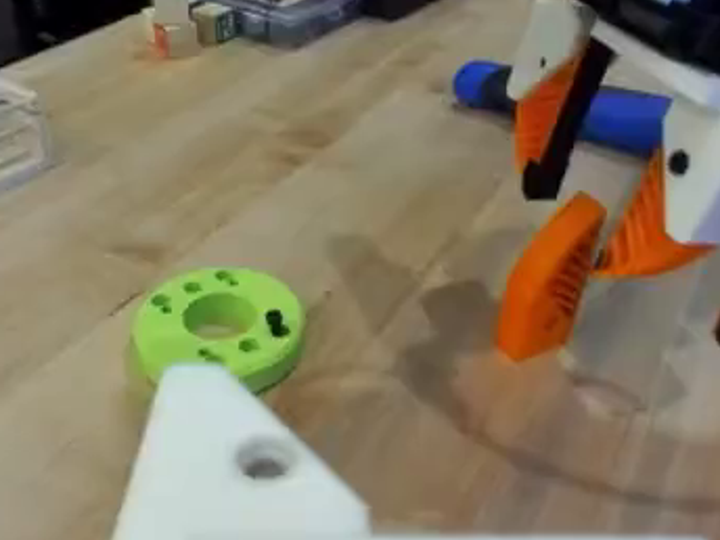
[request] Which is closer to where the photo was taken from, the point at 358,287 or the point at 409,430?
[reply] the point at 409,430
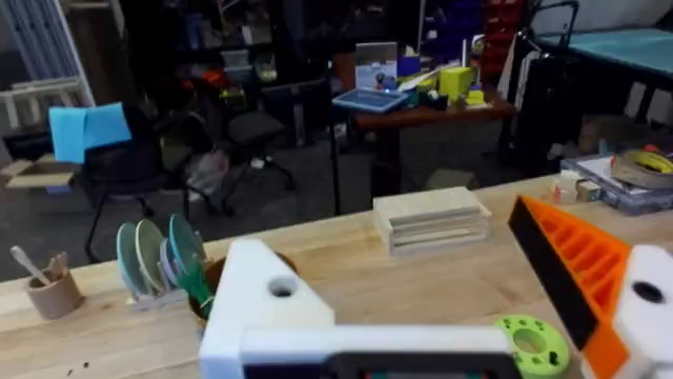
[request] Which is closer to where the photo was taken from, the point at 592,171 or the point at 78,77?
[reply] the point at 592,171
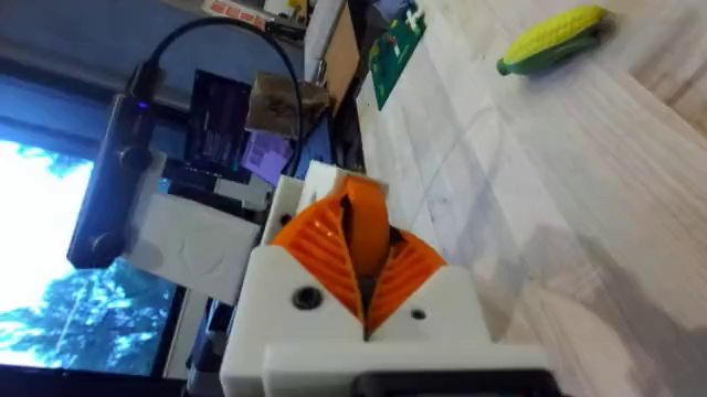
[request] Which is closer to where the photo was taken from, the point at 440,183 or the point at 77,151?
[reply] the point at 440,183
